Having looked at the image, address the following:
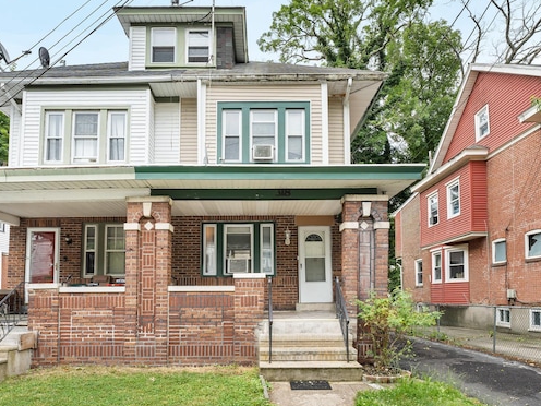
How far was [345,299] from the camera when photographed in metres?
10.1

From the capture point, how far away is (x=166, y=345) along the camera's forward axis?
9815 mm

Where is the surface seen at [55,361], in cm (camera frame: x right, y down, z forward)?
(-395, 291, 975)

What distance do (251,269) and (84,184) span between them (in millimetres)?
4495

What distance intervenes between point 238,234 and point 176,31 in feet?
19.0

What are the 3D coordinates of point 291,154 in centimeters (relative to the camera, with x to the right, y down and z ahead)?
(51, -116, 1260)

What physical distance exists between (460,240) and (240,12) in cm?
1184

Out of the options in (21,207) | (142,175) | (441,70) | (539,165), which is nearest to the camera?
(142,175)

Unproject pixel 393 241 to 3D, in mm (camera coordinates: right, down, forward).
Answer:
(7200, 2268, 30950)

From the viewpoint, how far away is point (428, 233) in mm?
22966

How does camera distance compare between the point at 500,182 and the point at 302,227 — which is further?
the point at 500,182

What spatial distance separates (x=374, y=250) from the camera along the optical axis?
10223 mm

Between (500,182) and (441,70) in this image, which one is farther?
(441,70)

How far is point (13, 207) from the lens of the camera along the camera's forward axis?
11907 mm

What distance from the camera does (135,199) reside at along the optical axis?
10.3 meters

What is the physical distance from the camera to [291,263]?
12867mm

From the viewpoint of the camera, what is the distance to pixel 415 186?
79.1 feet

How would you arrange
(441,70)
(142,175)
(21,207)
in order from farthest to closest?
(441,70)
(21,207)
(142,175)

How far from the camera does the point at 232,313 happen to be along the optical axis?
9.88m

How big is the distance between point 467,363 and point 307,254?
426 centimetres

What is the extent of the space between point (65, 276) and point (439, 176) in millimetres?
14669

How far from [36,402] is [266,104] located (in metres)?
8.20

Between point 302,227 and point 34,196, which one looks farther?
point 302,227
